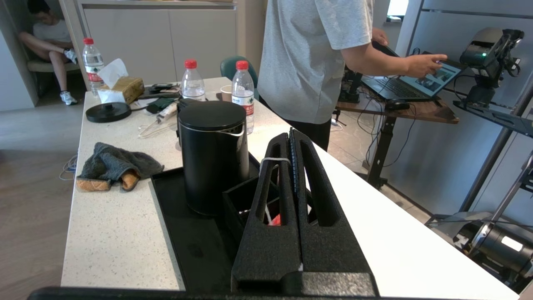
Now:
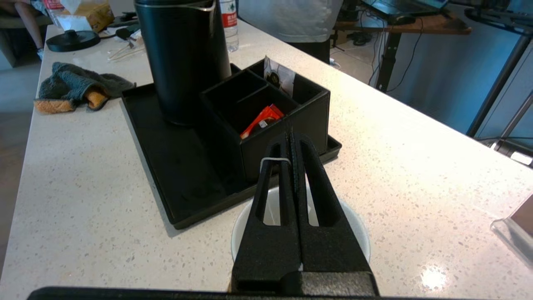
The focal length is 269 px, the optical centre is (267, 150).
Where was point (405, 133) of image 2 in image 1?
[396, 237]
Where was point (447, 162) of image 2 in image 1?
[431, 271]
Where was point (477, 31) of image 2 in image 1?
[465, 118]
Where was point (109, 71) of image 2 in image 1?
[139, 148]
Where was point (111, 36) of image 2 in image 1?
[141, 108]
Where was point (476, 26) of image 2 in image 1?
[464, 114]
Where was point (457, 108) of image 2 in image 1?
[452, 182]
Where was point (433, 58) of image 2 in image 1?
[427, 134]
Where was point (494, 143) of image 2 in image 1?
[486, 225]
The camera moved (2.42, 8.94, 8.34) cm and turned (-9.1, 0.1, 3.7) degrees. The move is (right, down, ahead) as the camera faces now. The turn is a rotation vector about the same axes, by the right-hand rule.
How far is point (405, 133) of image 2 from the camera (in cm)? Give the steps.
Same point in image 1: (396, 237)
Lens distortion: small
Corrected for the turn = (396, 237) rotated by (9.1, -0.1, -3.7) degrees = (395, 184)
Shift in y = 184 - 133 = 51 px
Pixels from centre = 184 - 150 = 34 px
Depth = (focal length * move down - pixels from centre * move ahead) / shift = (269 * 8.94 - 34 * 8.34) / 51 = (2404.86 - 283.56) / 51 = 2121.3 / 51 = 41.6 cm
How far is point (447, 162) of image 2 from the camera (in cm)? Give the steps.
Same point in image 1: (431, 271)
Lens distortion: small
Corrected for the turn = (431, 271) rotated by (9.1, -0.1, -3.7) degrees = (428, 213)
Shift in y = 213 - 162 = 51 px
Pixels from centre = 213 - 150 = 63 px
Depth = (focal length * move down - pixels from centre * move ahead) / shift = (269 * 8.94 - 63 * 8.34) / 51 = (2404.86 - 525.42) / 51 = 1879.44 / 51 = 36.9 cm
